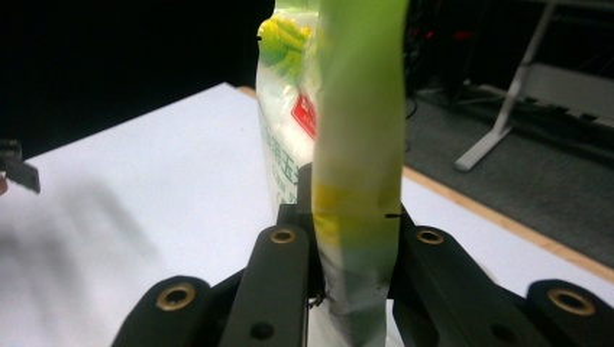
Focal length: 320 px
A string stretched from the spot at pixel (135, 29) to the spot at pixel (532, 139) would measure one hundred eighty-one centimetres.
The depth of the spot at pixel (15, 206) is forty-seven centimetres.
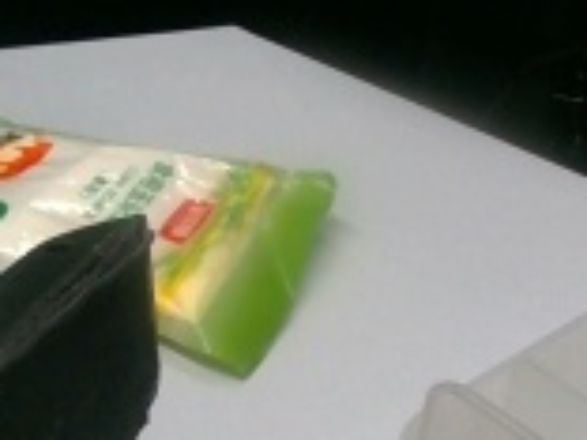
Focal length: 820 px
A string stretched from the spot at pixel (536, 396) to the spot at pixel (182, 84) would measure forty-six centimetres.
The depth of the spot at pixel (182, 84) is sixty-seven centimetres.
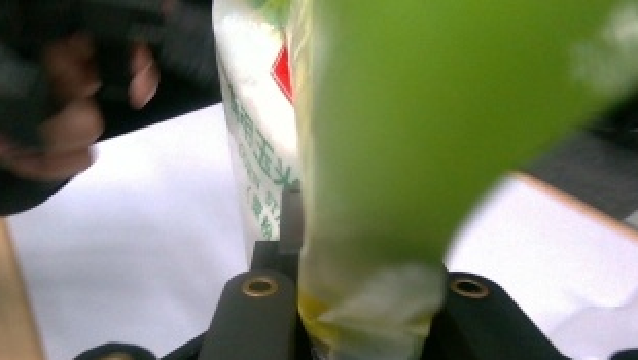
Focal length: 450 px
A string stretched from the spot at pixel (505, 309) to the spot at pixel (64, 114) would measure twenty centimetres.
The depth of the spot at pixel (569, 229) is forty-six centimetres.
